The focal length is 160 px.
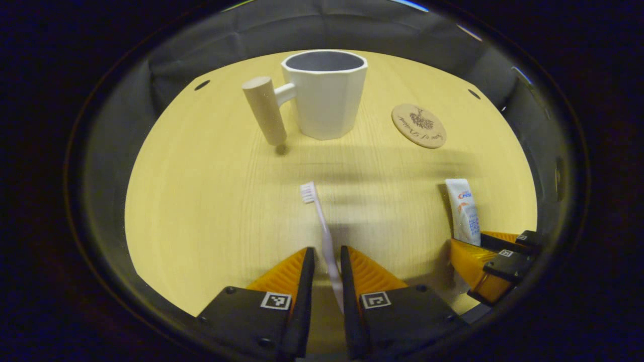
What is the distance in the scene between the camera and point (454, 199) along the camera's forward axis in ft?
0.446

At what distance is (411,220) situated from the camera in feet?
0.523

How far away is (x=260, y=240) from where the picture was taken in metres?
0.155

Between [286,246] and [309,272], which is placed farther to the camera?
[286,246]

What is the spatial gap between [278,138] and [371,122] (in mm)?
138

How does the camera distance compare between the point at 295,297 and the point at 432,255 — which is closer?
the point at 295,297

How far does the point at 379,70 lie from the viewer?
278 mm

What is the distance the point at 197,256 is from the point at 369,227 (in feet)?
0.744

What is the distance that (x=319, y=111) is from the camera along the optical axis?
152 millimetres

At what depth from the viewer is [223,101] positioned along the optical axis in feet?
0.811

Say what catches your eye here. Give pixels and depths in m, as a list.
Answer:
- cup (324, 93): 0.126 m
- pink toothbrush (327, 244): 0.151 m
- round cork coaster (418, 125): 0.205 m
- yellow desktop (201, 201): 0.171 m

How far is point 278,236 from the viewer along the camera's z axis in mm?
157

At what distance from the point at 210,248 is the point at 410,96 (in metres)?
0.439

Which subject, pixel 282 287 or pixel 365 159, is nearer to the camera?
pixel 282 287

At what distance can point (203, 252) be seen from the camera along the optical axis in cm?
14.5

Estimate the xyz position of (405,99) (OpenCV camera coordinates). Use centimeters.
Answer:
(15.8, -17.9, 23.4)

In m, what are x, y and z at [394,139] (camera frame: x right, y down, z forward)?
(0.101, -0.069, 0.201)

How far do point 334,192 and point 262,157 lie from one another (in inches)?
4.10
